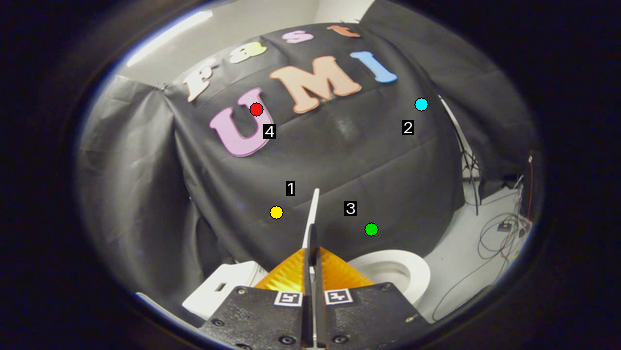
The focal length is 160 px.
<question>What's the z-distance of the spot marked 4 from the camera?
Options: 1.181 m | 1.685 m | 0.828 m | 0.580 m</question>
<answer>0.580 m</answer>
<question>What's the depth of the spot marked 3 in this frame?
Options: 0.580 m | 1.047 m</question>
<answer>0.580 m</answer>
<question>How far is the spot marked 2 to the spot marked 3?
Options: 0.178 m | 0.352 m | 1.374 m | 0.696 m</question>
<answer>0.696 m</answer>
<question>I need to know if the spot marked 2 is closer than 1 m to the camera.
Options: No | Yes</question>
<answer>Yes</answer>
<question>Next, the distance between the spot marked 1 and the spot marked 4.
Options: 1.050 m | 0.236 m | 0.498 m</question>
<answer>0.498 m</answer>
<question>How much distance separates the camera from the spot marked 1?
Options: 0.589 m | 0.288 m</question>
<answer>0.589 m</answer>
